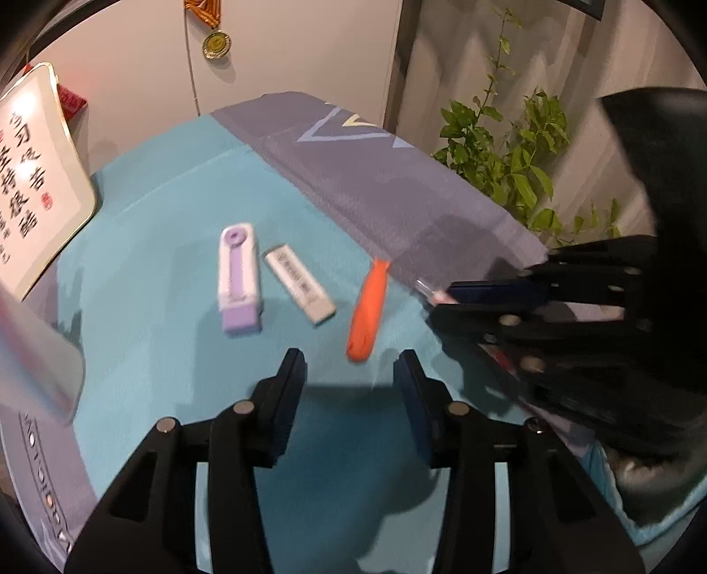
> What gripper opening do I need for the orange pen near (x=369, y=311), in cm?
1.5 centimetres
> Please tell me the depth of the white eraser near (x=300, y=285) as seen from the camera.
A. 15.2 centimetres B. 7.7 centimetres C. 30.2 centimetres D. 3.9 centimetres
A. 15.2 centimetres
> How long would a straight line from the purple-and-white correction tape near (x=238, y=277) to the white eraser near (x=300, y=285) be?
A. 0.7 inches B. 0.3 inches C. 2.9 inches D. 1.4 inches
D. 1.4 inches
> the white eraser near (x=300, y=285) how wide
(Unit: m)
0.017 metres
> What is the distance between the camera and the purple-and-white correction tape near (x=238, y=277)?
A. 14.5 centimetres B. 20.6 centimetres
A. 14.5 centimetres
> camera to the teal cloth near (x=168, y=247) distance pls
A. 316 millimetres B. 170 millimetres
B. 170 millimetres
